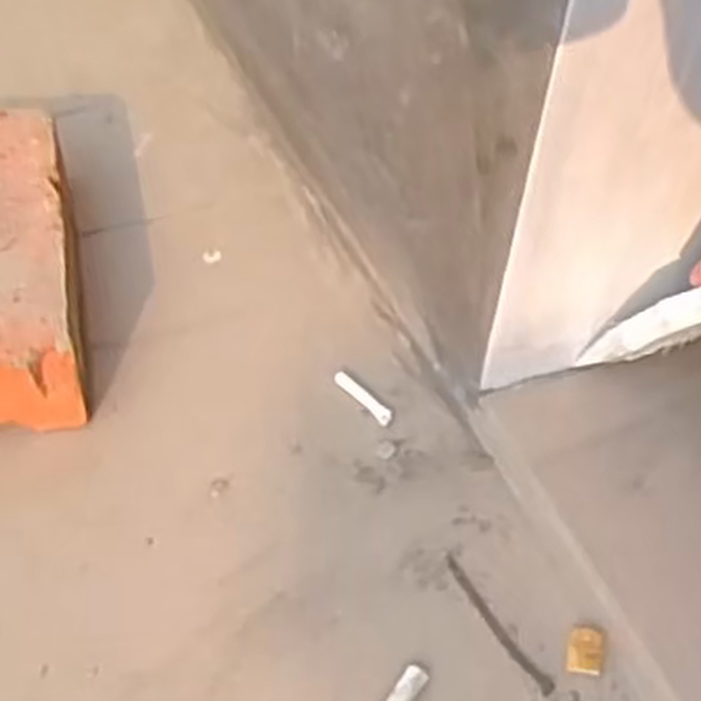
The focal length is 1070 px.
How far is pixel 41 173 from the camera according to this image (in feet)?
1.858

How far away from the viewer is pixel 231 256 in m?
0.601

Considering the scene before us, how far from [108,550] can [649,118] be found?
29.2 cm

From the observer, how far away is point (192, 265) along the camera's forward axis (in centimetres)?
59.5

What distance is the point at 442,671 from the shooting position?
43.6 cm

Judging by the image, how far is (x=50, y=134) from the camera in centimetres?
58.5

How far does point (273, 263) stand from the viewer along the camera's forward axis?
23.80 inches

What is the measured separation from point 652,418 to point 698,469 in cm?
3.2

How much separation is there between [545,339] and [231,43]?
0.338m

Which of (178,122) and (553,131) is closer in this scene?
(553,131)

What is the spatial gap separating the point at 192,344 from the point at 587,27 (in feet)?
0.881

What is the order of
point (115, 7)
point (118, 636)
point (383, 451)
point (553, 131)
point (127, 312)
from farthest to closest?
point (115, 7) → point (127, 312) → point (383, 451) → point (118, 636) → point (553, 131)

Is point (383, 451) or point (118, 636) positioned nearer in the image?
point (118, 636)

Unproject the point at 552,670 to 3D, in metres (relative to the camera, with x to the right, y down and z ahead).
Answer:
(0.085, 0.134, 0.439)

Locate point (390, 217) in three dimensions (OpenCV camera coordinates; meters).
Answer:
(0.020, -0.067, 0.548)

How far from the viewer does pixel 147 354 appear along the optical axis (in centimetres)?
54.7

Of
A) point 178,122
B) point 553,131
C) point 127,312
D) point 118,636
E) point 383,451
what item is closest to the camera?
point 553,131

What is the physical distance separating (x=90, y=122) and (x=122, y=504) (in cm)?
29.0

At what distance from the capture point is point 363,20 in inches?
20.44

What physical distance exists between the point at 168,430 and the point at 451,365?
0.465 feet

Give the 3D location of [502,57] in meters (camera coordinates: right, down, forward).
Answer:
(0.057, -0.110, 0.406)

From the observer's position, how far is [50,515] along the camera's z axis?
481 millimetres

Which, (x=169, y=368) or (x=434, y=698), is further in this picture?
(x=169, y=368)
